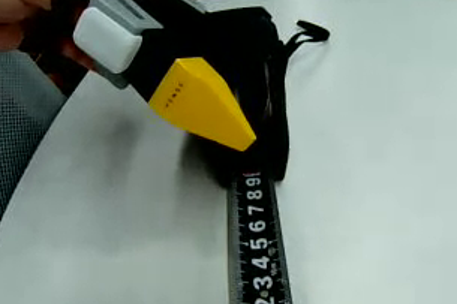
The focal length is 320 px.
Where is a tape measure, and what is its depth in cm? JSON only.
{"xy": [261, 297], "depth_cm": 11.8}
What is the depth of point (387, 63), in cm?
26.3
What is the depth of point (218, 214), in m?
0.17
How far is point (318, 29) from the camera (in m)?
0.32
